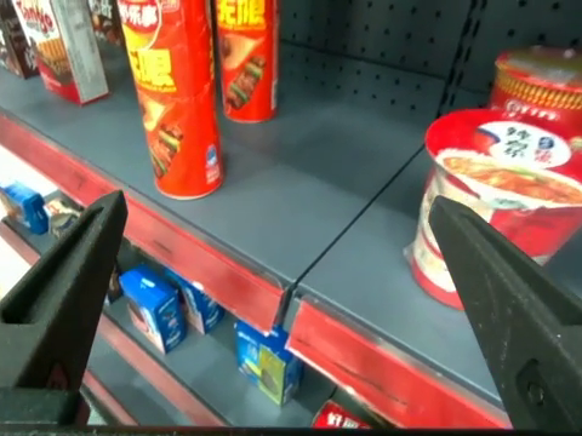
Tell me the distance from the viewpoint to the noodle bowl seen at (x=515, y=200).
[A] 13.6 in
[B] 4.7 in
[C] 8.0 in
[C]
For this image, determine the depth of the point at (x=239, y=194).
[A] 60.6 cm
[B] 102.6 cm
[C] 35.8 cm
[C]
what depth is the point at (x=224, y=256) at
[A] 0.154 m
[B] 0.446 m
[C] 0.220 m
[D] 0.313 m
[D]
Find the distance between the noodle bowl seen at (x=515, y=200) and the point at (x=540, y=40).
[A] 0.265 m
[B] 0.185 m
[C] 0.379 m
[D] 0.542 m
[A]
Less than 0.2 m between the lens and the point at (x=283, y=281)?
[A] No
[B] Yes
[A]
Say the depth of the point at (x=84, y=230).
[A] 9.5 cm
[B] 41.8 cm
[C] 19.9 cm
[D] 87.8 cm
[A]
